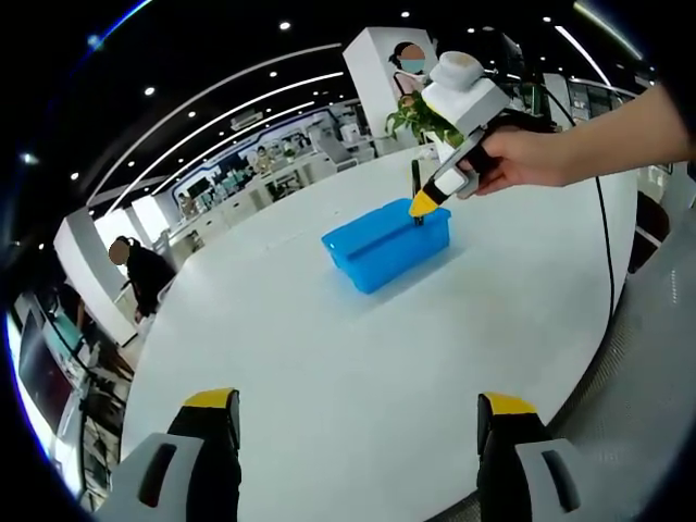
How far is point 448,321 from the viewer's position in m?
0.23

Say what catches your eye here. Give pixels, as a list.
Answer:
- container (381,245)

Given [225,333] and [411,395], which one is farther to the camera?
[225,333]

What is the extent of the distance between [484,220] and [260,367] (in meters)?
0.42

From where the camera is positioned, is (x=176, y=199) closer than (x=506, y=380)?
No

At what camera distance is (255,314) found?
13.74 inches

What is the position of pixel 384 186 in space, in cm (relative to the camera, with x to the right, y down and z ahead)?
(7.1, -28.4, 64.5)

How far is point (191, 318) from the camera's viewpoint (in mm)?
420

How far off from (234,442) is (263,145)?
17.800ft

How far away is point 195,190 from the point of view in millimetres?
3431

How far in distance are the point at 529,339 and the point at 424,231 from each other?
7.39 inches

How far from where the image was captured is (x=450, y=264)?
11.67 inches

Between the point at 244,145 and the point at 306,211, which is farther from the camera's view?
the point at 244,145

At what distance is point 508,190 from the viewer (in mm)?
417

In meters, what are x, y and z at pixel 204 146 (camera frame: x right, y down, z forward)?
(-3.451, -2.991, 3.553)

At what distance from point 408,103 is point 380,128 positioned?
256.0 cm

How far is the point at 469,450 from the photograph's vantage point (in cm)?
12.7

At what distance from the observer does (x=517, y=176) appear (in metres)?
0.19
